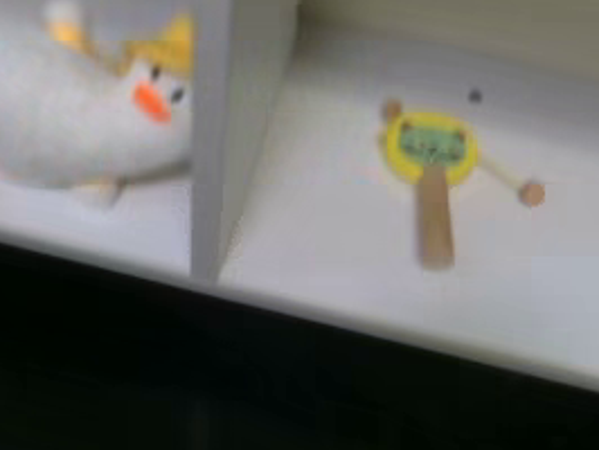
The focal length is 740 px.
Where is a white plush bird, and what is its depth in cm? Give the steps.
Pixel: (75, 120)
Edge pixels: (24, 180), (42, 30)
Apparent size = √((42 − 24)² + (180 − 30)²) = 151 px
Actual size ≈ 7.0 cm
Distance = focal length × actual size ÷ apparent size = 740 × 7.0 ÷ 151 = 34.3 cm
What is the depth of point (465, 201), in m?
0.387
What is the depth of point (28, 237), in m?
0.360
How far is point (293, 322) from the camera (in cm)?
44.5
